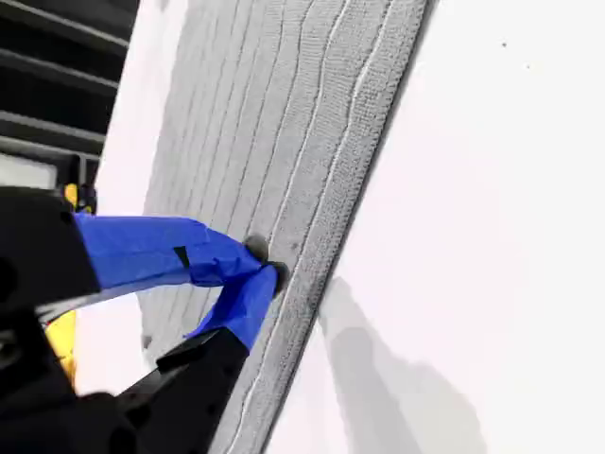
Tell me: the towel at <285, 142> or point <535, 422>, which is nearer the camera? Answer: Point <535, 422>
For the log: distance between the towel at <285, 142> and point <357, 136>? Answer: 5.0 centimeters
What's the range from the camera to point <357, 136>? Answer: 14.6 centimeters
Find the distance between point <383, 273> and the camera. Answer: 12.7 centimeters
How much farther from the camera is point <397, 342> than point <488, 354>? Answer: 2.0 centimeters
